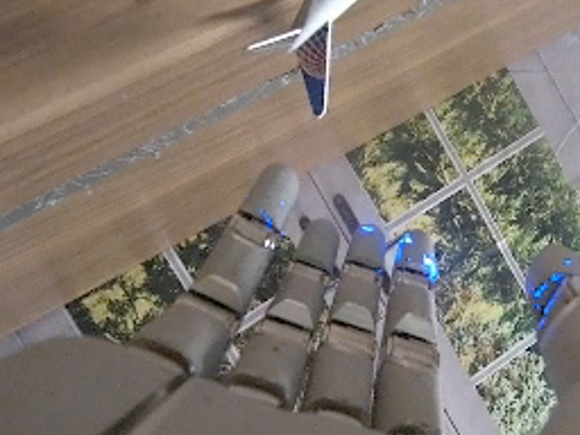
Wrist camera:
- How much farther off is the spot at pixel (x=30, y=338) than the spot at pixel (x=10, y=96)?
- 34.7 cm.
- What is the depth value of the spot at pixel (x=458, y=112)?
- 59.7 cm.
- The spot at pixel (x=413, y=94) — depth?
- 51.3 cm.
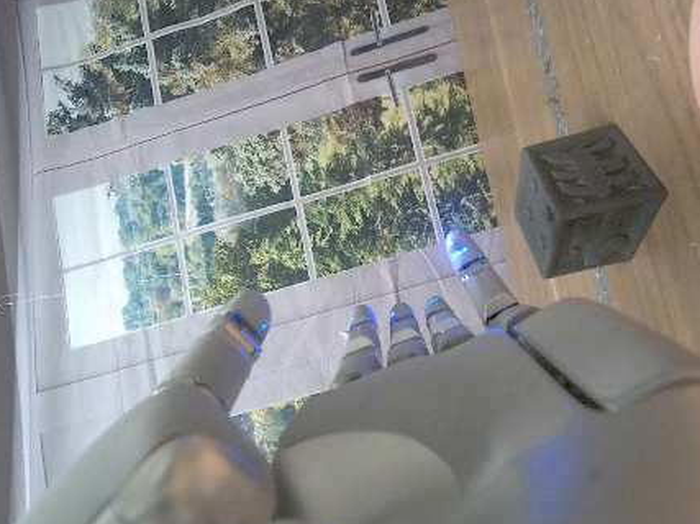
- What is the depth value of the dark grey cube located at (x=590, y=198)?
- 17.4 cm.
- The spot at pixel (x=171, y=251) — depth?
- 60.1 cm.
